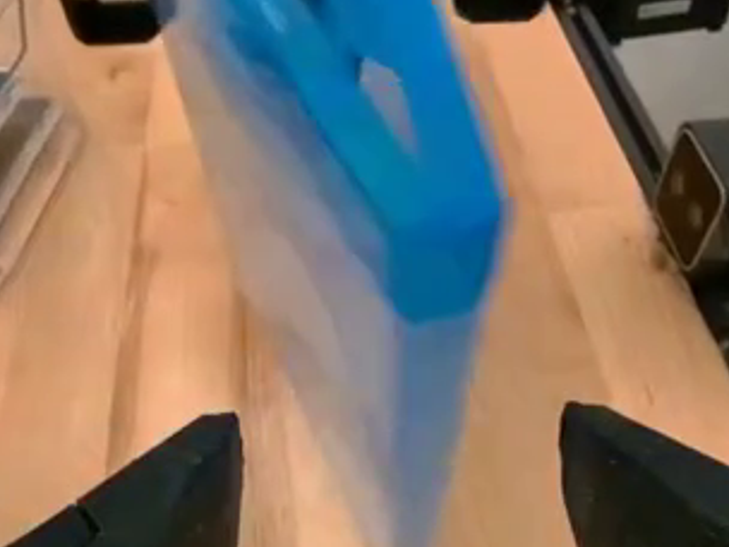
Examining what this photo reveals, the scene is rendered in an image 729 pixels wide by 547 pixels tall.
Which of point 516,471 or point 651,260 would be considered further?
point 651,260

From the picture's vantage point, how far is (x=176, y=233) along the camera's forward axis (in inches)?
14.32

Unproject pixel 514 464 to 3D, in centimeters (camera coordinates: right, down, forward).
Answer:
(5.2, 6.7, 27.4)

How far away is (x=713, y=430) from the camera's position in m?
0.277

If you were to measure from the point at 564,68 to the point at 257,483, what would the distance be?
27.9cm

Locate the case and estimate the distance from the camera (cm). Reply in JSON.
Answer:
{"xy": [353, 137], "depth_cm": 9.9}

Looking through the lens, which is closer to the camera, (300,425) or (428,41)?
(428,41)

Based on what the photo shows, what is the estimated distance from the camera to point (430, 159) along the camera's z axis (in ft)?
0.324

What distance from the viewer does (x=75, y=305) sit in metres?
0.338

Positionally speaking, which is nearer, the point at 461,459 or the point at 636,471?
the point at 636,471

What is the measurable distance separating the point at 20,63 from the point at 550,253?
34.5 centimetres

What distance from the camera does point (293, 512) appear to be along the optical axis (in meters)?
0.267

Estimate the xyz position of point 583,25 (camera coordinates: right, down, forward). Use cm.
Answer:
(12.5, -14.2, 45.4)

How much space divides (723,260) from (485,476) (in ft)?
0.403

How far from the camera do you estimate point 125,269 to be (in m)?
0.350

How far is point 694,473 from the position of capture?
0.082 meters

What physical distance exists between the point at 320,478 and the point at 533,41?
0.939ft

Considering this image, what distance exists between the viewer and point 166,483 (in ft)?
0.257
